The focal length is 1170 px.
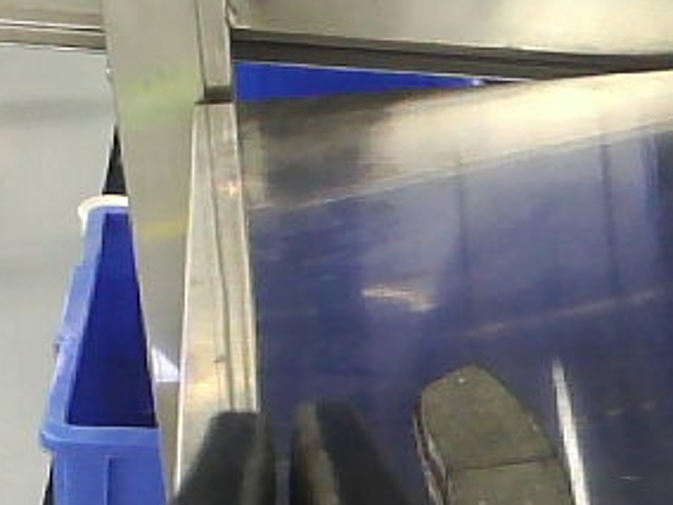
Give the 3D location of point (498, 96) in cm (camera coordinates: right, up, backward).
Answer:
(8.3, 8.0, -60.1)

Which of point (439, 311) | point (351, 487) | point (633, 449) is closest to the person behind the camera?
point (351, 487)

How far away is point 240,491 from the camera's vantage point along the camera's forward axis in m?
0.10

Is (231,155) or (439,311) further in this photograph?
(231,155)

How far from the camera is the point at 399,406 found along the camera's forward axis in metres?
0.37

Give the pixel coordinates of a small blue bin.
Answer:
(100, 408)

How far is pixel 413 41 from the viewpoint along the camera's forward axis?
2.032 ft

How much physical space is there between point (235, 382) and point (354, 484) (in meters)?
0.29

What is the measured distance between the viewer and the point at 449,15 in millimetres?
616

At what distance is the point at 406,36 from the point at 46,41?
0.20 m

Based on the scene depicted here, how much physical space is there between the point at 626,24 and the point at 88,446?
0.45 m

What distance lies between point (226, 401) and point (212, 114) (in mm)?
243

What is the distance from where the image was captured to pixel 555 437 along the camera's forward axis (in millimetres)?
352

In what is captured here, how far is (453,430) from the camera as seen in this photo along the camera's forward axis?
34.8 centimetres

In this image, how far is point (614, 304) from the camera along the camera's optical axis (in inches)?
16.44

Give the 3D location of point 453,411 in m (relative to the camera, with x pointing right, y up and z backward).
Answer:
(0.035, -0.048, -0.356)

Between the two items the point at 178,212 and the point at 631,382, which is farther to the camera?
the point at 178,212

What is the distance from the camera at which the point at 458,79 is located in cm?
63.9
